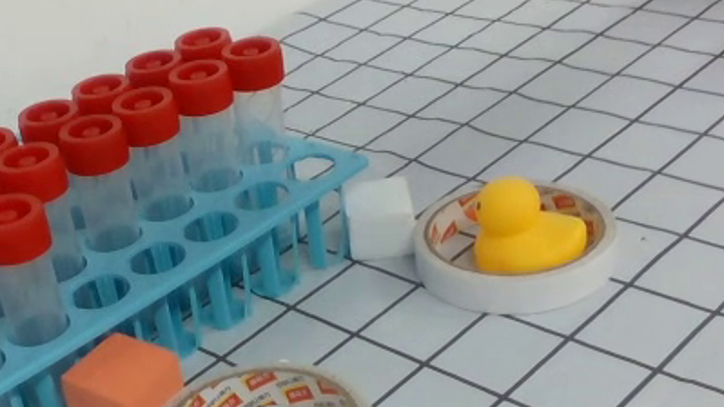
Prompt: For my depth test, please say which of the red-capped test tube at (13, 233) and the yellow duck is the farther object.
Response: The yellow duck sits farther back.

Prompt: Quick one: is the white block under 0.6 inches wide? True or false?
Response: False

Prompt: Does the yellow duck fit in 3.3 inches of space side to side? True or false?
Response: True

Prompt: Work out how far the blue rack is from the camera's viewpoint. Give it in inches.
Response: I'd say 18.7 inches.

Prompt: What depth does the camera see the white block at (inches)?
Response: That's 21.4 inches.

